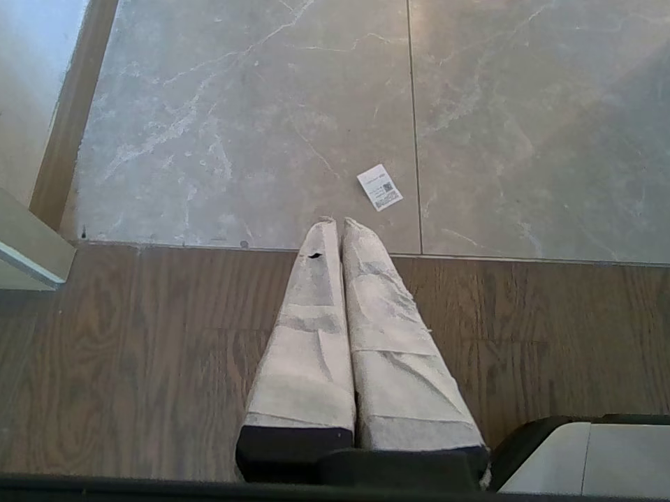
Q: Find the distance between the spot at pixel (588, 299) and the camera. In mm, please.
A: Roughly 745 millimetres.
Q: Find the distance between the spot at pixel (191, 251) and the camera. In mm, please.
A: Roughly 724 millimetres.
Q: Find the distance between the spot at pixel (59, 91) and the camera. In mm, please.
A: Roughly 721 millimetres.
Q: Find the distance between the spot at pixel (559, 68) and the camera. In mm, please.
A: Roughly 922 millimetres.
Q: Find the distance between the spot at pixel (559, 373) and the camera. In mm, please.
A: Roughly 699 millimetres.
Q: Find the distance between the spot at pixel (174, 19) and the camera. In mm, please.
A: Roughly 921 millimetres.
